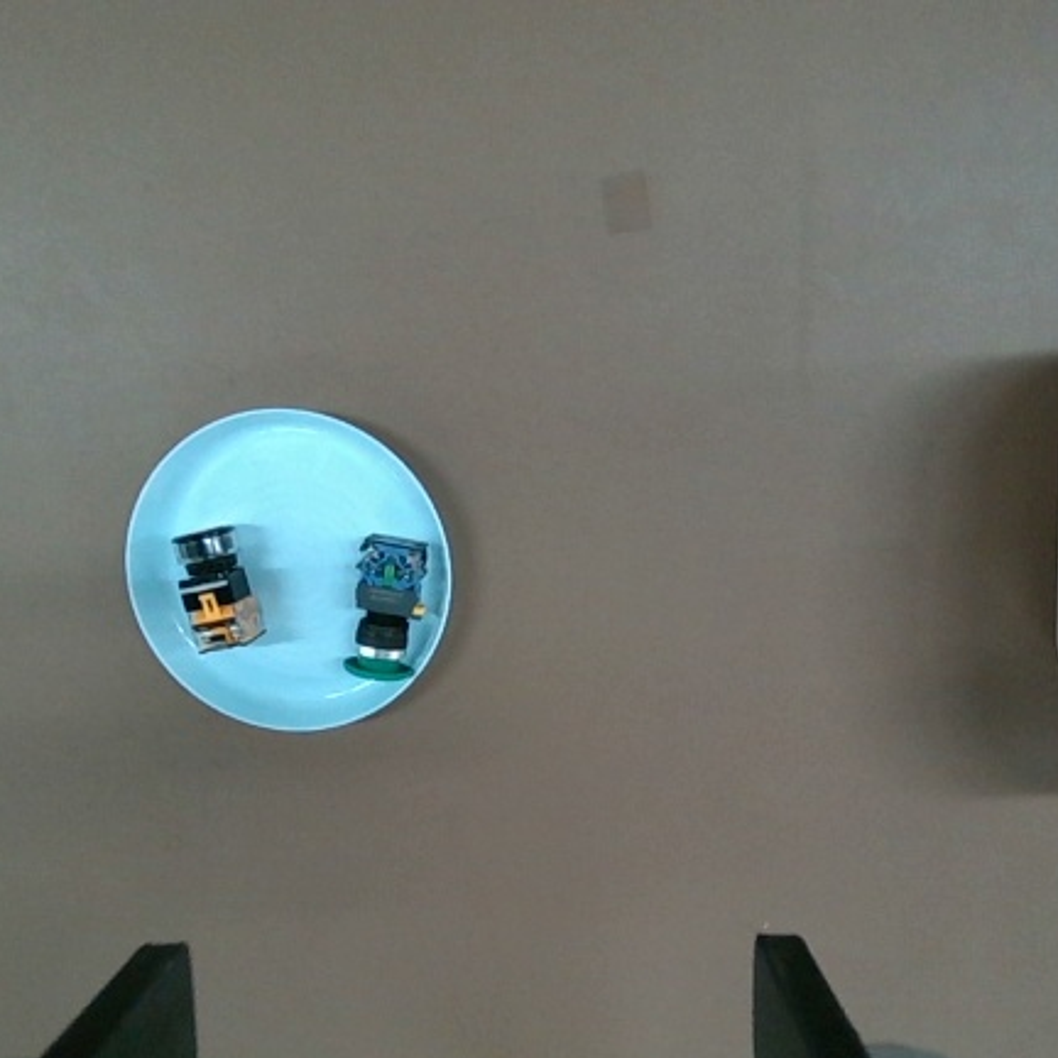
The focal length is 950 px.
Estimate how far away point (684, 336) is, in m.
0.51
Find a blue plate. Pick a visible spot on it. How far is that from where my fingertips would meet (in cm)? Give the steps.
Where the fingertips would meet: at (479, 957), depth ≈ 16.4 cm
Blue plate: at (300, 478), depth ≈ 53.4 cm
Forward = object depth - fingertip depth = 53.4 - 16.4 = 37.0 cm
Right of the fingertips ≈ -12.4 cm
Down from the fingertips ≈ -13.0 cm
Straight-line distance = √(forward² + right² + down²) = √(37.0² + (-12.4)² + (-13.0)²) = 41.1 cm
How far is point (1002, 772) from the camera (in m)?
0.56
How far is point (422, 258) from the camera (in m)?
0.51
